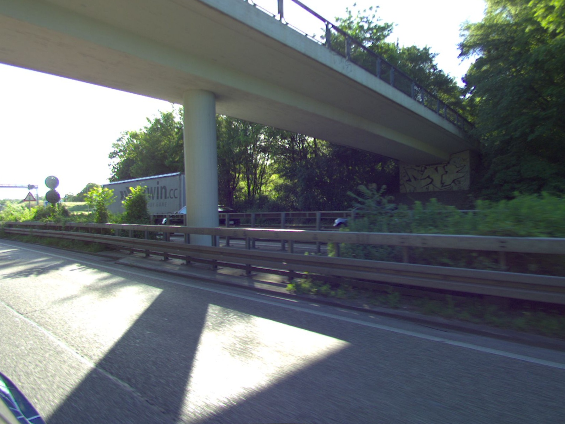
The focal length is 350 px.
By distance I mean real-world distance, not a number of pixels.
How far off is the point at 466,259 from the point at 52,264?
1173 centimetres

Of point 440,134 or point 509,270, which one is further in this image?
point 440,134

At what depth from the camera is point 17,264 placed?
11522 mm

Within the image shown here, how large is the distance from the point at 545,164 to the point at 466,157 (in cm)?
709

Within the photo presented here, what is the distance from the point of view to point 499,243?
454 cm

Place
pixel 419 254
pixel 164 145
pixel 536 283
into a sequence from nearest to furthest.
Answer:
pixel 536 283, pixel 419 254, pixel 164 145

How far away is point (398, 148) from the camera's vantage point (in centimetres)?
2162

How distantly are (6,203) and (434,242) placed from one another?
113 ft

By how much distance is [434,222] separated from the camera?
698 cm

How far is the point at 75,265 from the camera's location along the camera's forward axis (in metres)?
11.0

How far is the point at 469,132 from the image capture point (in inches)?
955

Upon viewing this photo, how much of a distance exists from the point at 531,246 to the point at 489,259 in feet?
1.71

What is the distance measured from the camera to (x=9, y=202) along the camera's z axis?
29.4m

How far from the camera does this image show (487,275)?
14.5ft

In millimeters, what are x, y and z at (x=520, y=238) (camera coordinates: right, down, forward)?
(2985, 322, 4392)

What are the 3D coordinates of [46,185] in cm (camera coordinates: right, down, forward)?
(-1295, -141, 1943)

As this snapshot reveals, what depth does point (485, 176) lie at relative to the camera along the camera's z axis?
70.0 feet

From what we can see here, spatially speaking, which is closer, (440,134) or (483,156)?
(440,134)

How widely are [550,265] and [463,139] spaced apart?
813 inches

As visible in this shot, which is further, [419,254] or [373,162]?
[373,162]

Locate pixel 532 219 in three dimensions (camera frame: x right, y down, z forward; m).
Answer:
(3.87, 0.12, 5.43)

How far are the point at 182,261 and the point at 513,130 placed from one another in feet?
60.8

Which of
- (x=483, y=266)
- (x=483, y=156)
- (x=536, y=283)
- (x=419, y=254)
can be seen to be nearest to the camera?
(x=536, y=283)
